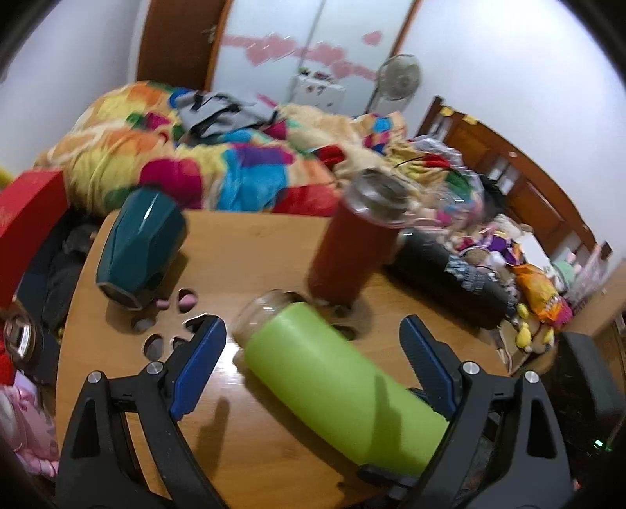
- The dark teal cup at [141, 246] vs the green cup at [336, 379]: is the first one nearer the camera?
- Nope
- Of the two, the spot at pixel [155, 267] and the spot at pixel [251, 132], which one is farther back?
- The spot at pixel [251, 132]
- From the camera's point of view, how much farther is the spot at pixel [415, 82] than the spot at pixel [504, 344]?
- 86.9cm
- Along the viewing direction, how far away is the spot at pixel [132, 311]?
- 16.6cm
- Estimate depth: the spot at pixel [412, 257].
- 27.0cm
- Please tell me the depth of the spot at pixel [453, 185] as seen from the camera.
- 72.8cm
